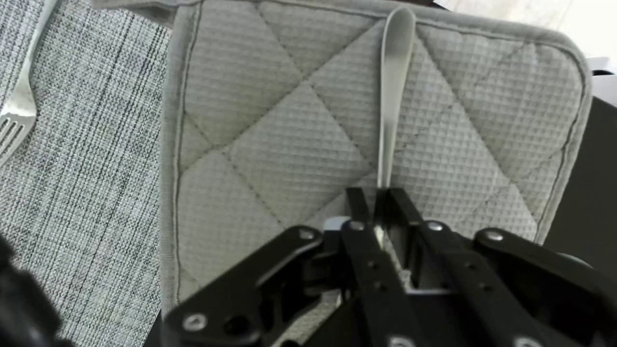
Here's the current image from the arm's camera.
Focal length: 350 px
The range from the camera to the spoon at (393, 94) is 16.2 centimetres.
Pixel (323, 125) has a depth from the camera of 16.3 centimetres.
From the lens, pixel (486, 68) is about 16.7 centimetres away.
